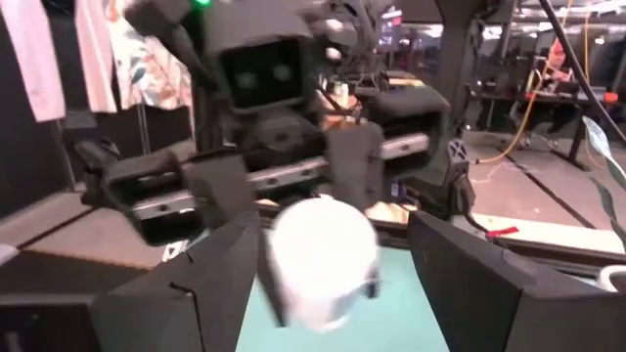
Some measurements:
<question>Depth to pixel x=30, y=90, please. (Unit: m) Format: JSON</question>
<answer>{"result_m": 2.2}</answer>
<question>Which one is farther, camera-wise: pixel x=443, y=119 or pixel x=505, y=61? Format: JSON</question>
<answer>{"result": "pixel x=505, y=61"}</answer>
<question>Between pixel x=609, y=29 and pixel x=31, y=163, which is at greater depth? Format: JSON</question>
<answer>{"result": "pixel x=609, y=29"}</answer>
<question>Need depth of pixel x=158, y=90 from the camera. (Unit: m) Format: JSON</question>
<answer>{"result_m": 3.3}</answer>
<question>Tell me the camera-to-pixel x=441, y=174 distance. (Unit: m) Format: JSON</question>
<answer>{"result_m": 0.4}</answer>
